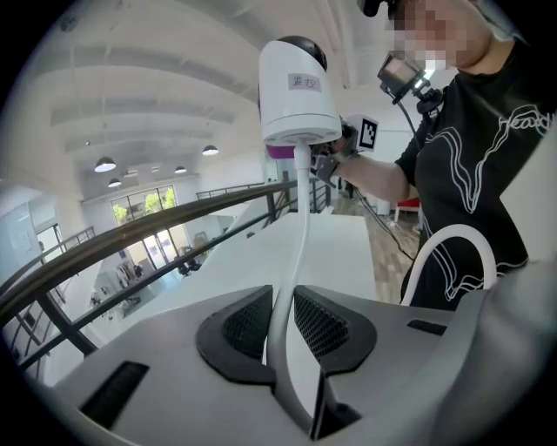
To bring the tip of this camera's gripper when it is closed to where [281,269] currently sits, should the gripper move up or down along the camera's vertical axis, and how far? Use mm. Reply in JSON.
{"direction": "down", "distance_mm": 133}

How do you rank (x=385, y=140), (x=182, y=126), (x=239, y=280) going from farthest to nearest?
1. (x=182, y=126)
2. (x=385, y=140)
3. (x=239, y=280)

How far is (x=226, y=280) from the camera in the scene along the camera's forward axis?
0.45 m

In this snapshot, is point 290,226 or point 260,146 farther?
point 260,146

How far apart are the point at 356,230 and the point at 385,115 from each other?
393.0 cm

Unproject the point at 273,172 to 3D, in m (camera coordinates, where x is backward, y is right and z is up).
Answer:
(-5.875, -0.431, 2.231)

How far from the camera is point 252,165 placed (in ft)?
16.53

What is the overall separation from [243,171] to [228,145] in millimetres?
1416

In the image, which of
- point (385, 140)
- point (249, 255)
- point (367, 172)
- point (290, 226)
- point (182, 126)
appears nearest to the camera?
point (367, 172)

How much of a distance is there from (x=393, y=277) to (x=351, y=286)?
152.3 cm

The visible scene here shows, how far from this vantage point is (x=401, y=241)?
183.9 centimetres

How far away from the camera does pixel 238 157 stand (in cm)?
520.0

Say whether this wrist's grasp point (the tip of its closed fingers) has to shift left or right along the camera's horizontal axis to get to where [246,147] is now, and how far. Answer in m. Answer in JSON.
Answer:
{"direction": "left", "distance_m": 1.475}

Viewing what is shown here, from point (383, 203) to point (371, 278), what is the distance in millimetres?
3526

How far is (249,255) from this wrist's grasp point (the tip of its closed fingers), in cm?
52.7

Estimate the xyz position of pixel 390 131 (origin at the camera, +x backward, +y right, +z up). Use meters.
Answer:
(-2.433, 2.785, 2.337)

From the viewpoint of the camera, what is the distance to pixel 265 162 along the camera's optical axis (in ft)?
16.32

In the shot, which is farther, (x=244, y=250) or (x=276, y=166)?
(x=276, y=166)

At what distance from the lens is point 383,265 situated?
1.49 m

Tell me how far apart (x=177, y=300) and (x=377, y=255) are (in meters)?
2.25

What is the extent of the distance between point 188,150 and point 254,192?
678.4 centimetres

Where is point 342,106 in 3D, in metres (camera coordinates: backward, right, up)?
(-2.775, 1.649, 3.177)

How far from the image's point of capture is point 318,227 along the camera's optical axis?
81.6cm

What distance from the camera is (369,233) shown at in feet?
7.70

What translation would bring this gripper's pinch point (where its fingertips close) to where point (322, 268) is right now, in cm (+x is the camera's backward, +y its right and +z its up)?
(-35.0, 13.8, -12.4)

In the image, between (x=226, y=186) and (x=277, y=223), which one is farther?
(x=226, y=186)

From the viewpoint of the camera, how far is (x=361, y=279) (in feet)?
1.22
